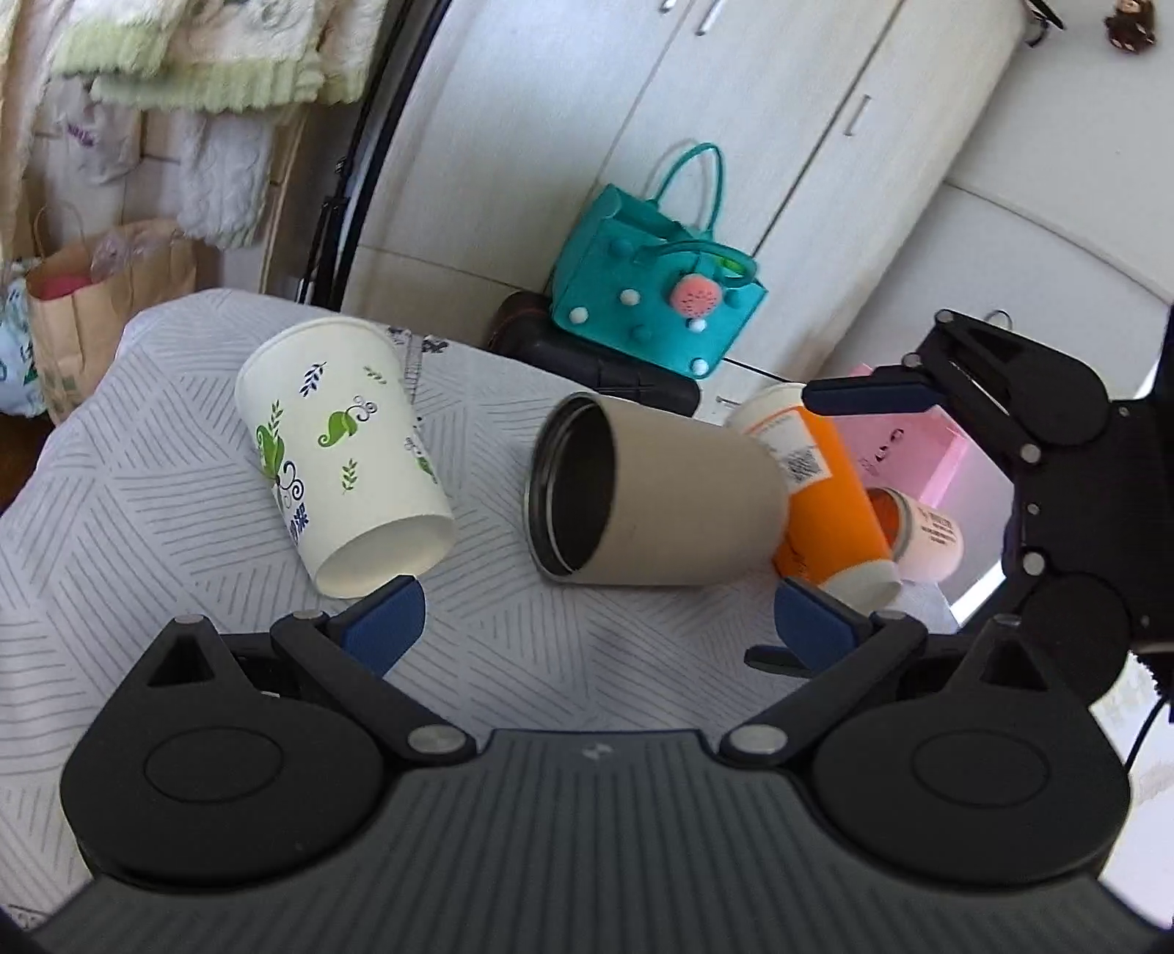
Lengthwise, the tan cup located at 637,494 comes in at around 11 centimetres.
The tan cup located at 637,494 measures 7 centimetres across.
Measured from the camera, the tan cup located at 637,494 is 19 centimetres away.
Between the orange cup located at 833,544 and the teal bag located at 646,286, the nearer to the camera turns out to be the orange cup.
